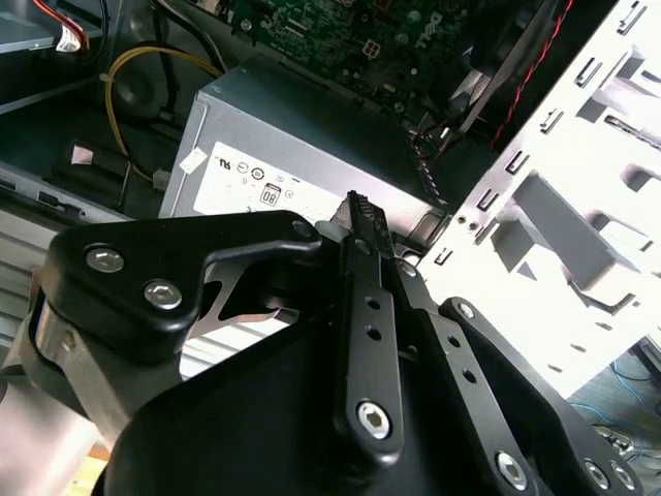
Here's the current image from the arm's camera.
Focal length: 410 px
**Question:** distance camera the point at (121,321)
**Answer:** That's 69mm.

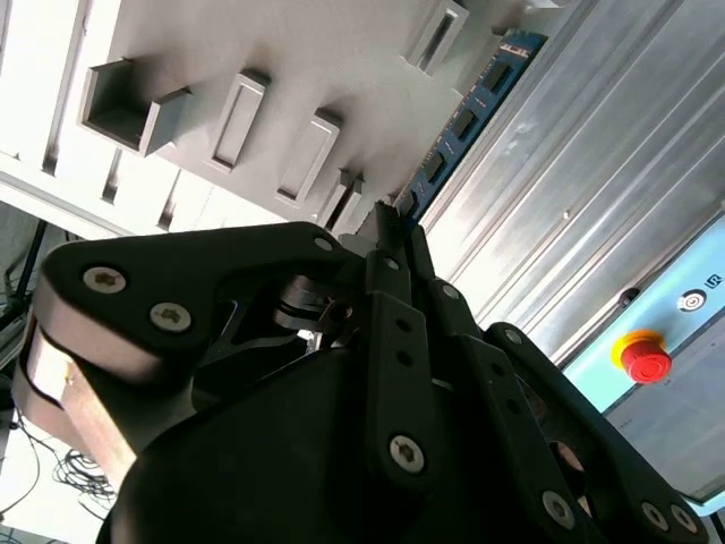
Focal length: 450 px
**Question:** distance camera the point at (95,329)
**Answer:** That's 69mm.

